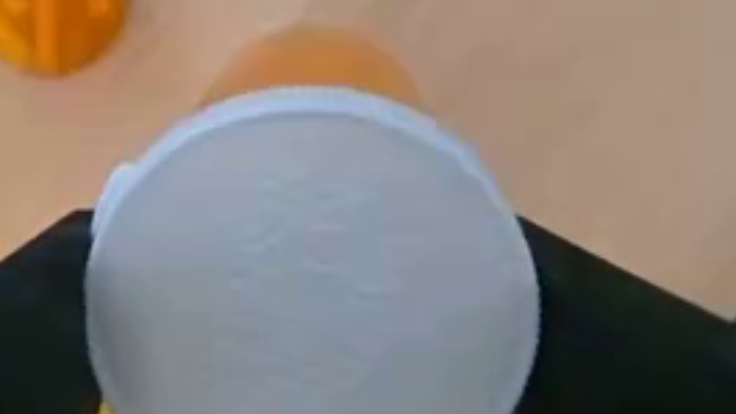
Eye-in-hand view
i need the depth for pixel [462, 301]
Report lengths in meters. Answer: The depth is 0.090 meters.
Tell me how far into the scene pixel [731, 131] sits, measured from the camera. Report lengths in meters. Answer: The camera is 0.191 meters from pixel [731, 131].
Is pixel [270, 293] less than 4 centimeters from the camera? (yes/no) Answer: No.
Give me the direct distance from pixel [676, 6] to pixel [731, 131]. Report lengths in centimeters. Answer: I get 2.8 centimeters.
